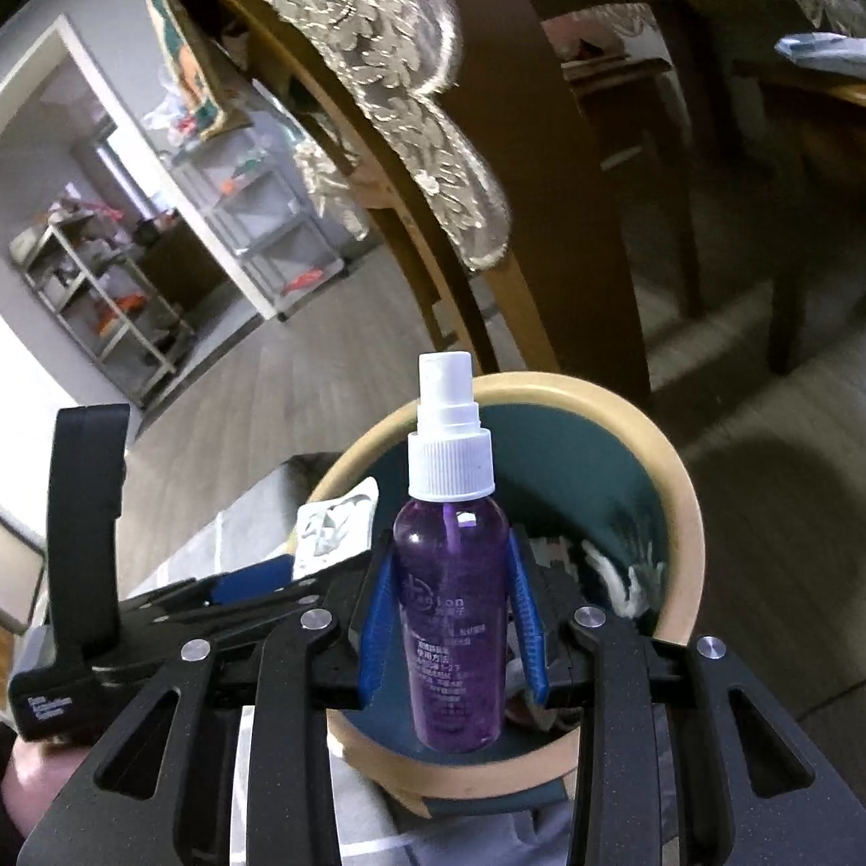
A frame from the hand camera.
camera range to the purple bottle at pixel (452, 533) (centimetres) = 10.5
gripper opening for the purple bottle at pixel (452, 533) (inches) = 1.2
